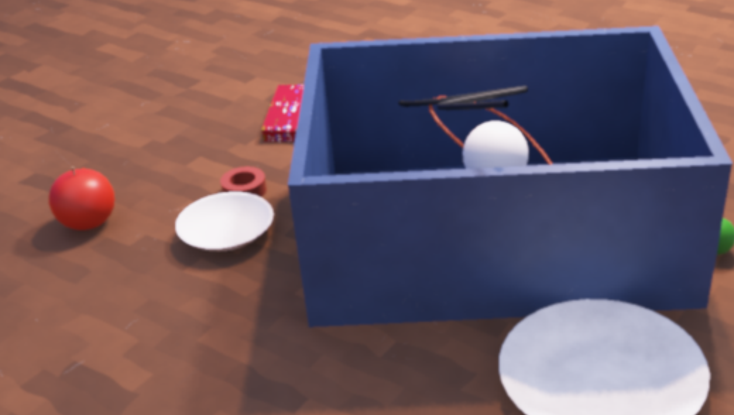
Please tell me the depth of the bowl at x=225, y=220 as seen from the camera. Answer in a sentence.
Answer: The camera is 44.8 in from the bowl at x=225, y=220.
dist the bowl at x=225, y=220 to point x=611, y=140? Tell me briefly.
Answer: Close to 18.7 in.
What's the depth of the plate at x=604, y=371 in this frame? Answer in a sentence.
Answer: It's 34.8 in away.
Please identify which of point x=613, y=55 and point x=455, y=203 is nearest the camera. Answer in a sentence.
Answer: That would be point x=455, y=203.
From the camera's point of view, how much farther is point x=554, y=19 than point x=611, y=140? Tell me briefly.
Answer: Roughly 14.9 in.
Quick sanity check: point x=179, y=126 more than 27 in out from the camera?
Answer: Yes.
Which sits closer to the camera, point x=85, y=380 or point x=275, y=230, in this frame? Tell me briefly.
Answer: Point x=85, y=380, I think.
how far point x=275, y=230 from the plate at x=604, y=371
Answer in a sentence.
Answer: It comes to 16.6 in.
